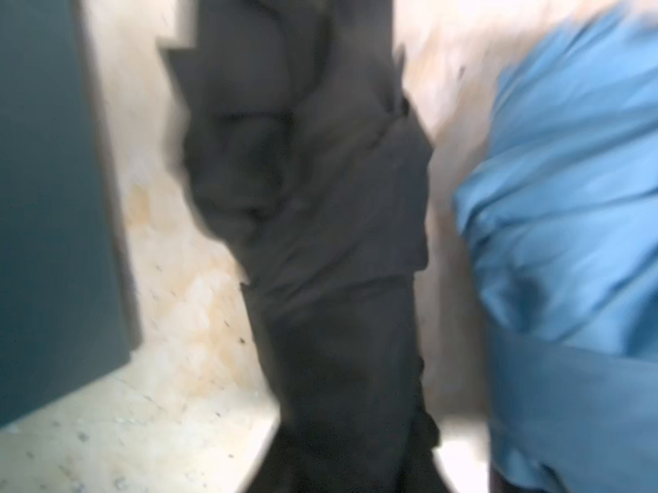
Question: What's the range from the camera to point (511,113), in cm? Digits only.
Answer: 6.8

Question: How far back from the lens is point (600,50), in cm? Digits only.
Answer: 5.8

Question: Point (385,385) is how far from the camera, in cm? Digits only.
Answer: 7.3

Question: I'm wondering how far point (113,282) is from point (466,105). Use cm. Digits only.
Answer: 15.5

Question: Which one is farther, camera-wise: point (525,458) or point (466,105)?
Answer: point (466,105)

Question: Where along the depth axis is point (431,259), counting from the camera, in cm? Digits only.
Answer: 10.2

